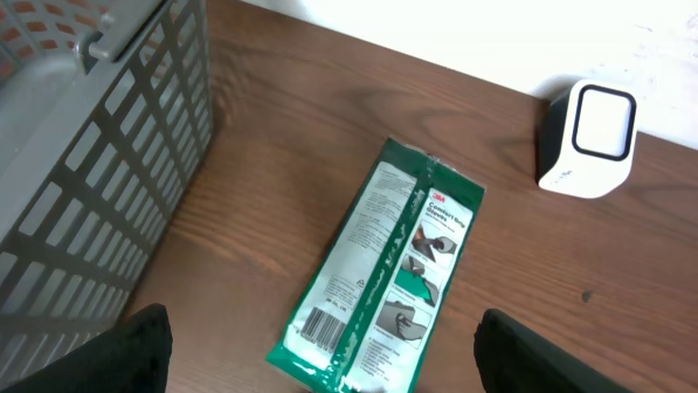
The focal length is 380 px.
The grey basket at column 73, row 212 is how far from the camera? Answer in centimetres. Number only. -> 20.8
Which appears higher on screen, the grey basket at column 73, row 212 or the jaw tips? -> the grey basket at column 73, row 212
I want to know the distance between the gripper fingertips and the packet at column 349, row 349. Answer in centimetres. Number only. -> 29.1
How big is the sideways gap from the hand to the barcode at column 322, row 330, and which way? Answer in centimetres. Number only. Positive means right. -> -0.4
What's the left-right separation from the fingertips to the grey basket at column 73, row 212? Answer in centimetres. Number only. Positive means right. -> -13.9
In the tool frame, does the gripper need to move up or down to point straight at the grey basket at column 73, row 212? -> down
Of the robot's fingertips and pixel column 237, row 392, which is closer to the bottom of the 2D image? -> pixel column 237, row 392
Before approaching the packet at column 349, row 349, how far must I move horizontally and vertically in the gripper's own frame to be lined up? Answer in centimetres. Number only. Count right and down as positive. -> (2.2, 21.9)
